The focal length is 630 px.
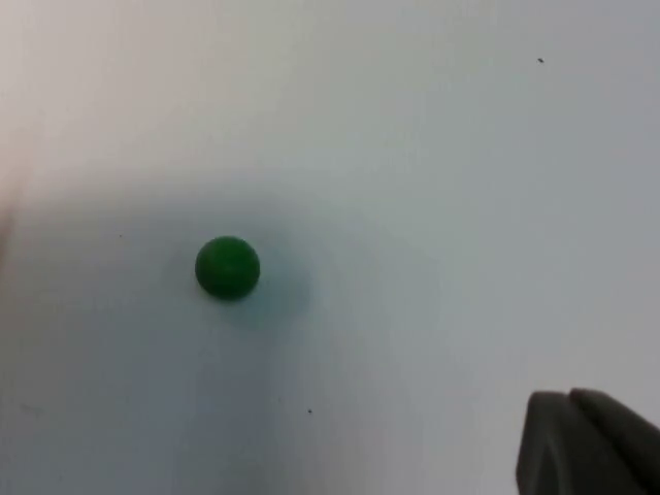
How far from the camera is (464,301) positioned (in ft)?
1.421

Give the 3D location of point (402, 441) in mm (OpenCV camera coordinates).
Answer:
(45, 109, 389)

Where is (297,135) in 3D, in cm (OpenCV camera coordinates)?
(-2.5, -10.5, 50.6)

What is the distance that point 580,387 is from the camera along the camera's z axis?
15.88 inches

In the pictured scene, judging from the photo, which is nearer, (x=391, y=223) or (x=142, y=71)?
(x=391, y=223)

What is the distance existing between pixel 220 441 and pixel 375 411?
0.099 m

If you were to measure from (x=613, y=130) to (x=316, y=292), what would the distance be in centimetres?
27.4

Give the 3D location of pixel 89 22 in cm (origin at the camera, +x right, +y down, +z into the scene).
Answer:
(-21.6, -22.0, 57.3)

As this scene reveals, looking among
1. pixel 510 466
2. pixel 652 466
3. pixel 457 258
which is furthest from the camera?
pixel 457 258

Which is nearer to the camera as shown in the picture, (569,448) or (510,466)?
(569,448)

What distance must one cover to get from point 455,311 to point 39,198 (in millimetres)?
319

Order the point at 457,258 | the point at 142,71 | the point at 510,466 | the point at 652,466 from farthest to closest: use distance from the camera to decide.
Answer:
the point at 142,71 → the point at 457,258 → the point at 510,466 → the point at 652,466

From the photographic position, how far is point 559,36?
0.555 meters

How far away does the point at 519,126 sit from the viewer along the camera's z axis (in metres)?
0.507

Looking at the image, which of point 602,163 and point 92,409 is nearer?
point 92,409

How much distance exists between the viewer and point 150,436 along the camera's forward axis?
39.3 cm

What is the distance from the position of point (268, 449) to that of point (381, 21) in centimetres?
38.8

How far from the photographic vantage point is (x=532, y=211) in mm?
467

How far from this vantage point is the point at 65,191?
1.580 ft

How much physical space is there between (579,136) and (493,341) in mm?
194

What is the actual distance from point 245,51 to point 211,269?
24.1 cm

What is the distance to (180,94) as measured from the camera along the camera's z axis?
52.9cm

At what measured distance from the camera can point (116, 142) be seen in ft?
1.655
